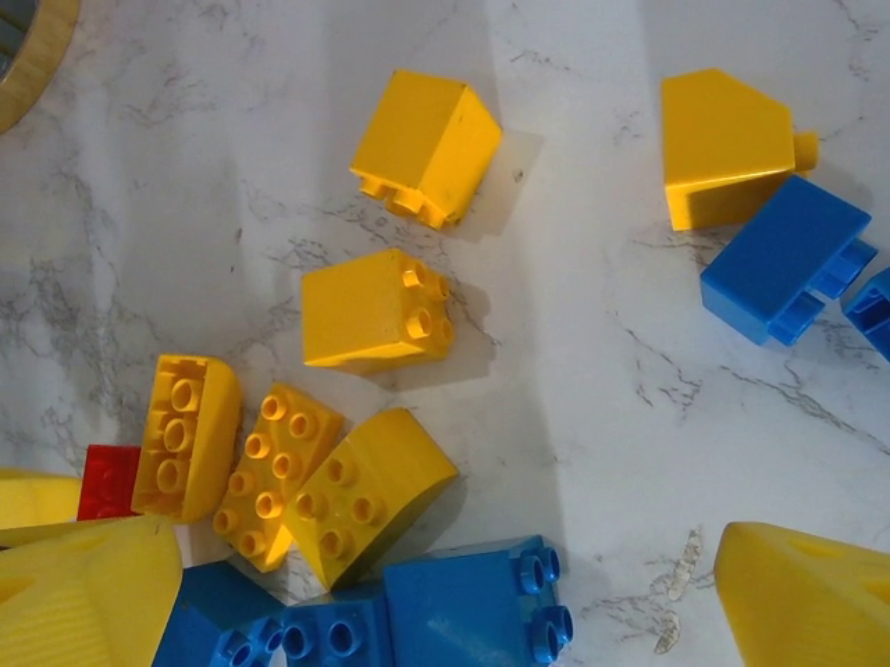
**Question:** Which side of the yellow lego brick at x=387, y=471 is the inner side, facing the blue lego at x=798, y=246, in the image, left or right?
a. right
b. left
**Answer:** a. right

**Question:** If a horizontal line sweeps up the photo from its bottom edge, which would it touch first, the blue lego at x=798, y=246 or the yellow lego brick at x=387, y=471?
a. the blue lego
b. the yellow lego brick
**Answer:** b. the yellow lego brick

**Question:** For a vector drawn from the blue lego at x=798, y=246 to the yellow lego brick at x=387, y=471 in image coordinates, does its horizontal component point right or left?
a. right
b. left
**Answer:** b. left

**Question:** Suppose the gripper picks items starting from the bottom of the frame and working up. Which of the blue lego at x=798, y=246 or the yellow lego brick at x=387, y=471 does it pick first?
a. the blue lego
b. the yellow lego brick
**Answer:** b. the yellow lego brick

